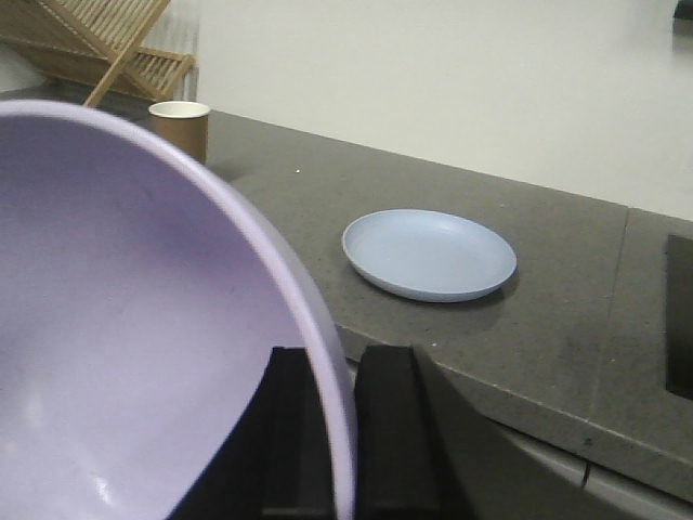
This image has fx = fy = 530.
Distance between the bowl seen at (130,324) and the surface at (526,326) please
Somewhere around 52.7 centimeters.
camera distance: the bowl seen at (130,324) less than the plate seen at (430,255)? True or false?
true
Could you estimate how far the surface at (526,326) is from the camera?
60.5 centimeters from the camera.
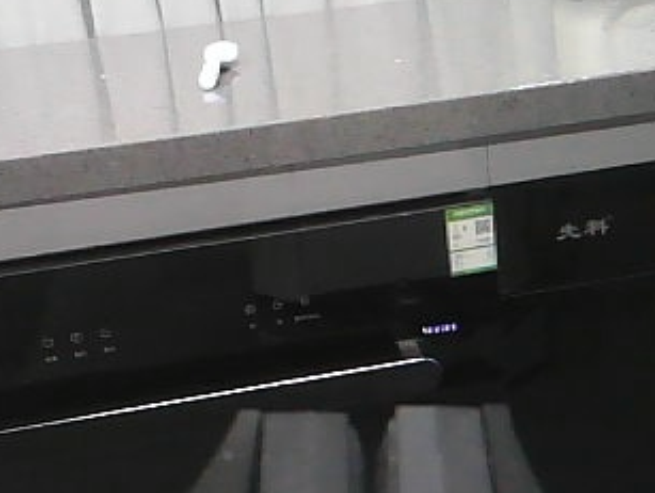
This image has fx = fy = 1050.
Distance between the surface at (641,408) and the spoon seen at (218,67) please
Somewhere around 55.4 centimeters.
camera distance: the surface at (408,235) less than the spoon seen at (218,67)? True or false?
true
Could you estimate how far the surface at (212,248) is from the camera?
93.4 centimeters from the camera.
